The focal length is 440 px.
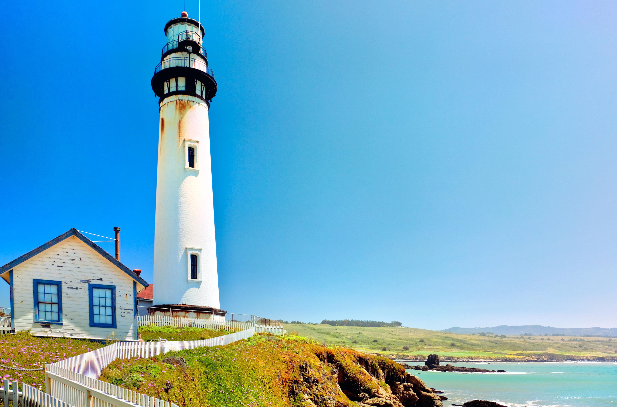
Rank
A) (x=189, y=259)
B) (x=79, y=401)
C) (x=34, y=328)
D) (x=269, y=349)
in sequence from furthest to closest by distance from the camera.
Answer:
(x=189, y=259) → (x=269, y=349) → (x=34, y=328) → (x=79, y=401)

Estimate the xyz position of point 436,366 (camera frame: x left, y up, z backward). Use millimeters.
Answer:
(-22568, -28720, -77750)

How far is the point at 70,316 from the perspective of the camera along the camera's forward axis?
17.5 metres

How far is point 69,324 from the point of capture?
1738cm

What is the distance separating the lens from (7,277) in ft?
55.0

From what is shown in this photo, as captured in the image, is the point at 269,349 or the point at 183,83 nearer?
the point at 269,349

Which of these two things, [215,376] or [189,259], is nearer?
[215,376]

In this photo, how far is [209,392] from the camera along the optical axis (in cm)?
1445

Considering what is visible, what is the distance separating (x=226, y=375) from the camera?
15984 mm

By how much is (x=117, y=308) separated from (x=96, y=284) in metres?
1.34

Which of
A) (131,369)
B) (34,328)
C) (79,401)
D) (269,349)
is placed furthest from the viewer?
(269,349)

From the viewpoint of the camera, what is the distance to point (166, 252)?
27500 mm

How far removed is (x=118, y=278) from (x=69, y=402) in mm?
10570

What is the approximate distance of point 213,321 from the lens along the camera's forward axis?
26.4 metres

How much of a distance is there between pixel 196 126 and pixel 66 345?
1733 cm

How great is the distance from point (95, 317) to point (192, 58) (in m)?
19.1

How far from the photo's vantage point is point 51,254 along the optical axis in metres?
17.5

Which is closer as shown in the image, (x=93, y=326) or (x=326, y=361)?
(x=93, y=326)

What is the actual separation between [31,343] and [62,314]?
228cm

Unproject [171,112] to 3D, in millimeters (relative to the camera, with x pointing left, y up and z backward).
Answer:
(9138, 6073, -29422)

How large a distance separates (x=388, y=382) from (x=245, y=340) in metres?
11.9

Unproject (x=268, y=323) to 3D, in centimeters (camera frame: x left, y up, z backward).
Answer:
(283, -855, -3144)

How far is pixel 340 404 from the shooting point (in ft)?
69.7
